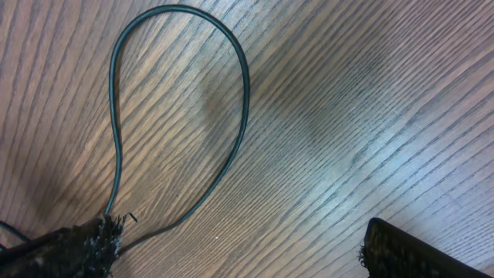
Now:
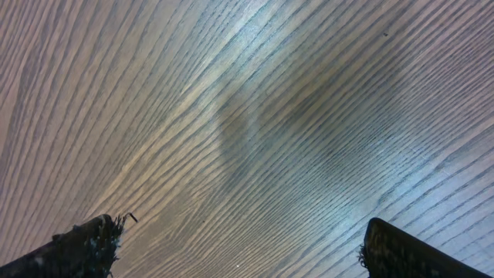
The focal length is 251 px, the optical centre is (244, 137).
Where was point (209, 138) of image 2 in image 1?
[173, 106]
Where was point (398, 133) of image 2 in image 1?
[370, 88]
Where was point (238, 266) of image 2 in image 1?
[217, 237]
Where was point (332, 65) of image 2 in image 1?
[297, 16]
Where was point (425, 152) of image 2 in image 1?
[397, 106]
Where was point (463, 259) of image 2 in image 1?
[435, 212]
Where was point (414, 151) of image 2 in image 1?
[386, 106]
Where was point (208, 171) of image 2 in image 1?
[176, 142]
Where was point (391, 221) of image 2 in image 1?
[366, 181]
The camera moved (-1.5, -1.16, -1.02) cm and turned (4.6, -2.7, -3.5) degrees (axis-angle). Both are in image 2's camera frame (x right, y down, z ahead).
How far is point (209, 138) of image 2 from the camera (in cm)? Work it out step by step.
In image 1: (173, 106)
Lens distortion: small
Without the rotation = (173, 106) rotated by (-4.6, 2.7, 3.5) degrees = (187, 123)
Parallax in x = 187 - 209 = -22 px
Pixels from centre = 187 - 244 = -57 px
Depth = (focal length · move right - pixels from centre · move ahead) / parallax = (251 · (-1.5) - (-57) · (-1.02)) / (-22) = (-376.5 - 58.14) / (-22) = -434.64 / (-22) = 19.8 cm
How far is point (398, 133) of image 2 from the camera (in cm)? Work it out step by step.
In image 1: (370, 88)
Lens distortion: small
Without the rotation = (370, 88) rotated by (-4.6, 2.7, 3.5) degrees = (386, 116)
Parallax in y = 116 - 133 = -17 px
Pixels from centre = 116 - 137 = -21 px
Depth = (focal length · move down - pixels from centre · move ahead) / parallax = (251 · (-1.16) - (-21) · (-1.02)) / (-17) = (-291.16 - 21.42) / (-17) = -312.58 / (-17) = 18.4 cm
